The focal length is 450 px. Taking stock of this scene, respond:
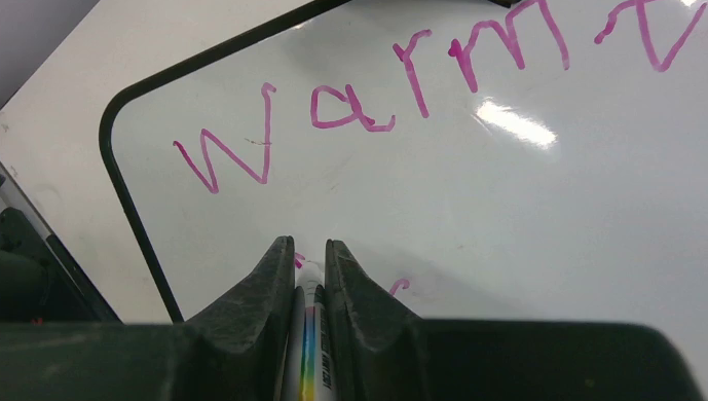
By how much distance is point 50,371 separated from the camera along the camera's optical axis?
0.096 ft

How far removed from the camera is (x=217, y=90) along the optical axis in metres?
0.180

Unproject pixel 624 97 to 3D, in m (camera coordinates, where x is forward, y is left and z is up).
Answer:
(0.165, -0.096, 0.037)

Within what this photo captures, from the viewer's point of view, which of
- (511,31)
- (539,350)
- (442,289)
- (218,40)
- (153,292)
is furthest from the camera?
(218,40)

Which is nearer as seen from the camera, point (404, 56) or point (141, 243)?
point (404, 56)

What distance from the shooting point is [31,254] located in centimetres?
37.9

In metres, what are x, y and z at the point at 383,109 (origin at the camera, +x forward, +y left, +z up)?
(0.174, -0.011, 0.035)

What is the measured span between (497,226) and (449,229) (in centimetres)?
1.8

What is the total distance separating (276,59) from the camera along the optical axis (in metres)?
0.175

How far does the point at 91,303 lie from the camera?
0.355 metres

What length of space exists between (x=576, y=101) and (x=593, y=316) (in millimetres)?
83

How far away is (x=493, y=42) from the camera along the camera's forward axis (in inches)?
6.51

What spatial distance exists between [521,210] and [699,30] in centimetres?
8.3

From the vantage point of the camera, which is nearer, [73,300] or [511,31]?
[511,31]

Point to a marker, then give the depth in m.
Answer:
[309,360], 0.084 m

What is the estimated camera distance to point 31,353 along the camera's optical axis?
0.030 meters

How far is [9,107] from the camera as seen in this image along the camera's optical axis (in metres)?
0.472

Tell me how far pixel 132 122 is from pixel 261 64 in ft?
0.212
